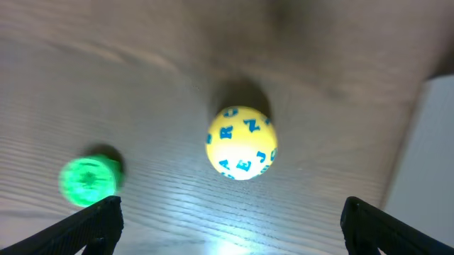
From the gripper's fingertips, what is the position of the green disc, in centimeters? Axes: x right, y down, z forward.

-13.6, 1.3, 13.2

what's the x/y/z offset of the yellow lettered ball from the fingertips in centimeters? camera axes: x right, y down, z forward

1.2, -2.5, 9.1

